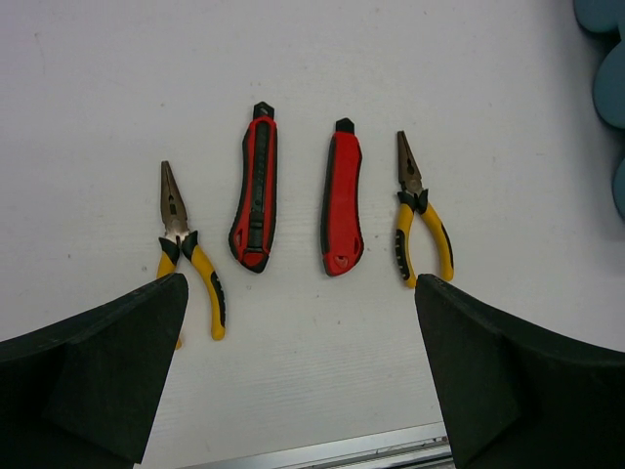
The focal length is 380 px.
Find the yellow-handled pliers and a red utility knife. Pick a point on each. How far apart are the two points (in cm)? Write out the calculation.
Yellow-handled pliers: pixel (413, 195), depth ≈ 38.2 cm
Red utility knife: pixel (342, 238), depth ≈ 35.0 cm
Difference across the image ≈ 8.5 cm
Depth difference = 38.2 - 35.0 = 3.2 cm
Straight-line distance = √(difference across the image² + depth difference²) = √(8.5² + 3.2²) = 9.1 cm
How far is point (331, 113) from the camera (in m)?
0.386
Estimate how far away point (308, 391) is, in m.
0.345
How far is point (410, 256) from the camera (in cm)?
38.4
